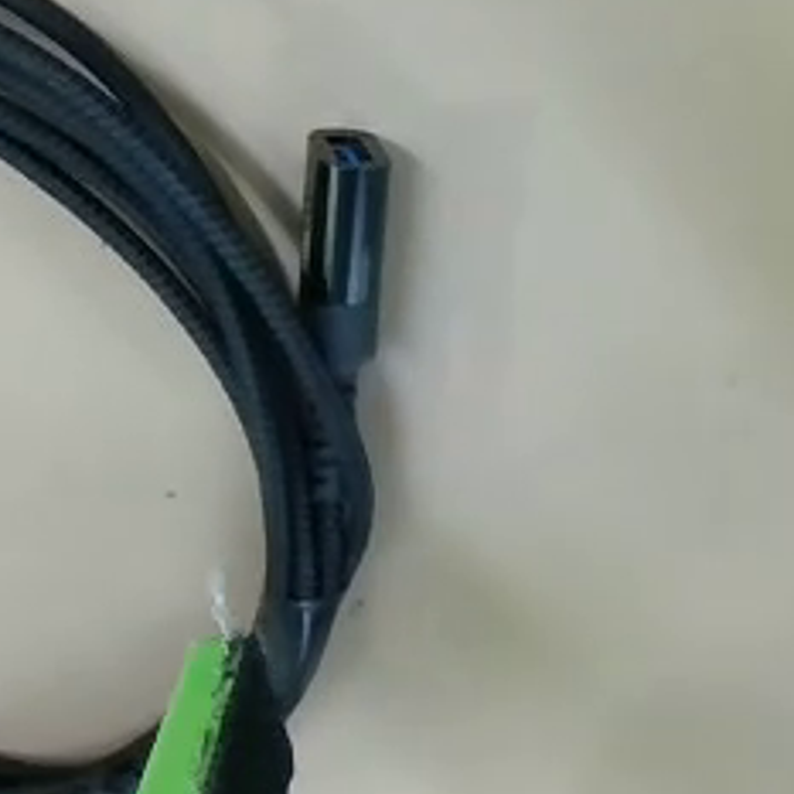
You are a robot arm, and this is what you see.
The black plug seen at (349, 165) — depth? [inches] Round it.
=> The black plug seen at (349, 165) sits about 7 inches away.
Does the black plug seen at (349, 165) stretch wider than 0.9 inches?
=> no
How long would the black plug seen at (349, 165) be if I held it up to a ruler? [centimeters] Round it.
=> 3 centimeters, roughly.
